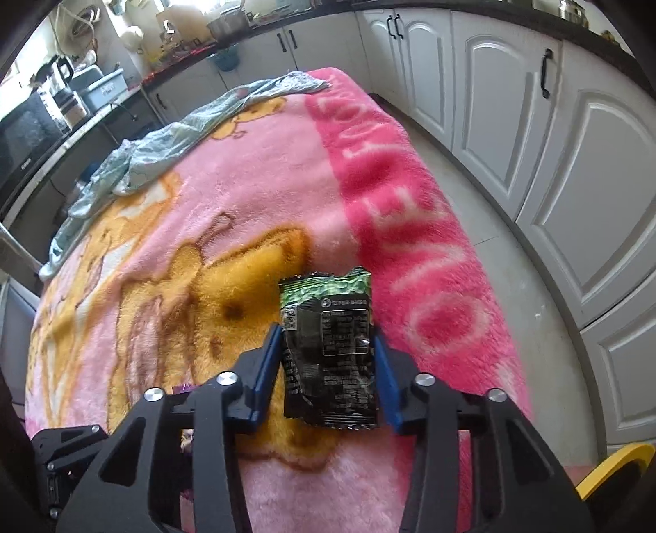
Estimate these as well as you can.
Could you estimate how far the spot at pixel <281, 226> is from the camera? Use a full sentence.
The spot at pixel <281, 226> has a depth from the camera of 17.3cm.
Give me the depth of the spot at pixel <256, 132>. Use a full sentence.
The z-distance from the camera to the spot at pixel <256, 132> is 27.5cm.
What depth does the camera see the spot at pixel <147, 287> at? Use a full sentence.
In camera coordinates, the spot at pixel <147, 287> has a depth of 18.3cm.
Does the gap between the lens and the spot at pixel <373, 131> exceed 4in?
Yep
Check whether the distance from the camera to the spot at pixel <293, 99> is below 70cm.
Yep
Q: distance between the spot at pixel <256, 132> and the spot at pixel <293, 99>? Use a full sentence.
The spot at pixel <256, 132> and the spot at pixel <293, 99> are 8.4cm apart.
